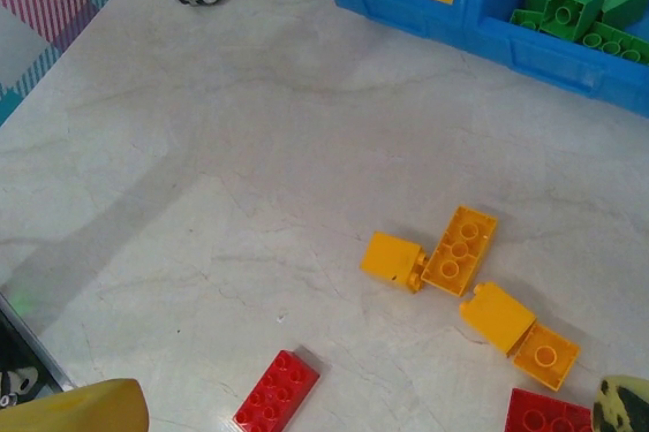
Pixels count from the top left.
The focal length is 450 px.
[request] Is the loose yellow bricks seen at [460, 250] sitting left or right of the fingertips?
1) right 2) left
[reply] 1
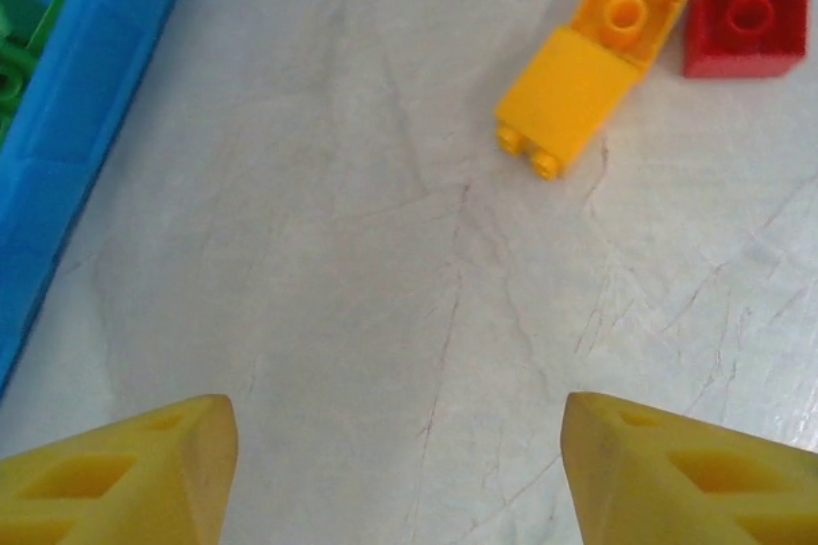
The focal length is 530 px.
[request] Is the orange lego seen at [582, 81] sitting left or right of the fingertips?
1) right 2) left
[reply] 1
